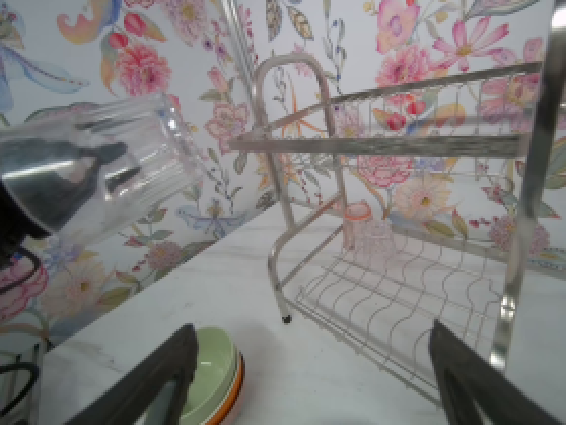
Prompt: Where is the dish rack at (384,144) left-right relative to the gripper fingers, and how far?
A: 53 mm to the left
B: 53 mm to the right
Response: B

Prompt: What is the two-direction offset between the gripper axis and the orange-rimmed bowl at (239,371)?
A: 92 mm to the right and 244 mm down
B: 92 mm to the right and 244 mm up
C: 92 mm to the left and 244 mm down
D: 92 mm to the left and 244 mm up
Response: C

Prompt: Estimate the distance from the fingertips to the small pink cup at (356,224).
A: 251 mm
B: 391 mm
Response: B

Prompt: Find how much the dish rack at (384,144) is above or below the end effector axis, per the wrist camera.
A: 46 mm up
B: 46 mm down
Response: A

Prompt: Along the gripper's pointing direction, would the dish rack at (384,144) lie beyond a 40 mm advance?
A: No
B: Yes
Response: B

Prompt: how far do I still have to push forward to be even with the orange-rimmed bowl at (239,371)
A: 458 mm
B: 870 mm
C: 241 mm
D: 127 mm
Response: D

